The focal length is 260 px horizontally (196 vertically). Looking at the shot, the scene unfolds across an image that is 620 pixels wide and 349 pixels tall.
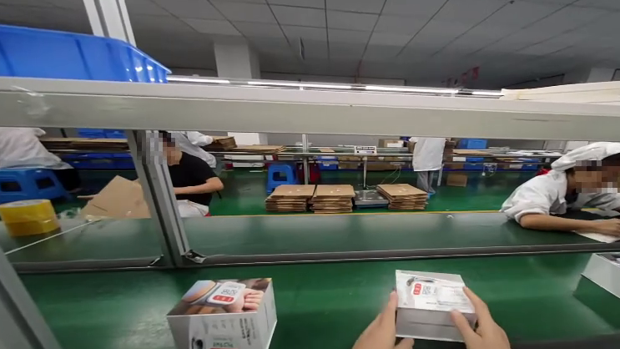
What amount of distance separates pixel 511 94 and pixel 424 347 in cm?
59.3

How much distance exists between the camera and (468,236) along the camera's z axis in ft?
3.586

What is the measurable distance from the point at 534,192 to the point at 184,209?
2.203m

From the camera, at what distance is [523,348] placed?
0.446 meters

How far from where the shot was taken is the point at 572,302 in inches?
20.69

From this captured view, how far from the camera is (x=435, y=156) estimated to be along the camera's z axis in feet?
10.202

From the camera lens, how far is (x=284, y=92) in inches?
12.33

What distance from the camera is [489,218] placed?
101.1 centimetres

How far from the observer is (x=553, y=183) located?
922 mm

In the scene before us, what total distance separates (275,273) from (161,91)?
58.4 centimetres

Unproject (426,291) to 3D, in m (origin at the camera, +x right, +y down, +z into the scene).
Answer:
(0.207, 0.282, 0.428)

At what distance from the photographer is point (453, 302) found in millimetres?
387

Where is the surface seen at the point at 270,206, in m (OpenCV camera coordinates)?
(-0.441, 0.499, 3.227)

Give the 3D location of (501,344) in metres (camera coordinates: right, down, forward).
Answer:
(0.268, 0.324, 0.306)

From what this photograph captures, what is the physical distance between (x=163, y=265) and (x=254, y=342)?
0.459 m

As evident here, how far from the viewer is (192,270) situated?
0.769 meters
